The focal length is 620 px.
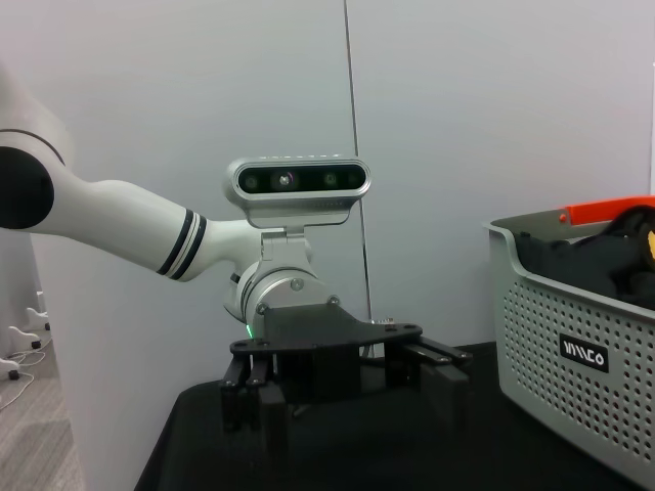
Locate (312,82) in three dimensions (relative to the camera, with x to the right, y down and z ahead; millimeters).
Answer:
(-26, -199, 742)

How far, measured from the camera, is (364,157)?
2.523ft

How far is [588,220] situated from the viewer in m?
0.72

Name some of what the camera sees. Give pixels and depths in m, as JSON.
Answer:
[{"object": "box", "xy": [573, 359], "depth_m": 0.538}, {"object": "tablecloth", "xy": [409, 460], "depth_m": 0.570}]

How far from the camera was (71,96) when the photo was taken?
2.304 feet

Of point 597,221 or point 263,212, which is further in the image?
point 597,221

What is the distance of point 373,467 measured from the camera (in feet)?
1.85

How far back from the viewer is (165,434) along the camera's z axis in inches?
29.96

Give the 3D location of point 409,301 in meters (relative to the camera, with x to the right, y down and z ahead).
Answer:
(0.099, 0.070, 0.815)

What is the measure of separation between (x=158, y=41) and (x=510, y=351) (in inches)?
20.19

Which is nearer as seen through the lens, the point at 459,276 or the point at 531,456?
the point at 531,456

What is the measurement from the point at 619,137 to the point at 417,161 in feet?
0.89

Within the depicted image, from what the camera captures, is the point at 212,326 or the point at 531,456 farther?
the point at 212,326

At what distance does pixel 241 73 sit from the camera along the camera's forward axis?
72.7 cm

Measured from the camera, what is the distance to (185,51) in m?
0.71

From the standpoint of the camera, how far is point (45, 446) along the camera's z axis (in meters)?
1.76

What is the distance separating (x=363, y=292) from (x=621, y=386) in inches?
14.49

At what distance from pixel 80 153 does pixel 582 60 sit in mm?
619
